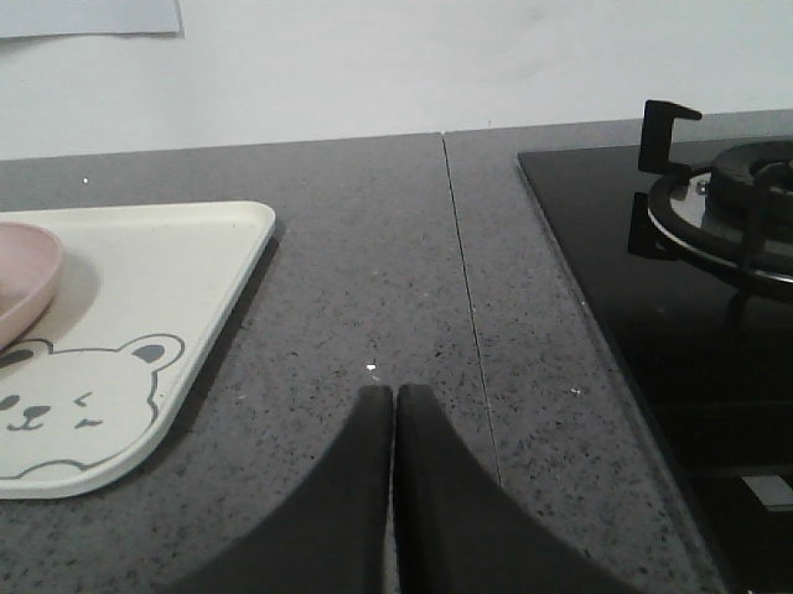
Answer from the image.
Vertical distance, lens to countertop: 174 mm
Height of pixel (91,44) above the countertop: 109 mm
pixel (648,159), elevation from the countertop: 24 mm
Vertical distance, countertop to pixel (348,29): 105 mm
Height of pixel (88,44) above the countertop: 110 mm
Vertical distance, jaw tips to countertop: 90 mm
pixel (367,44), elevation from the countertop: 90 mm
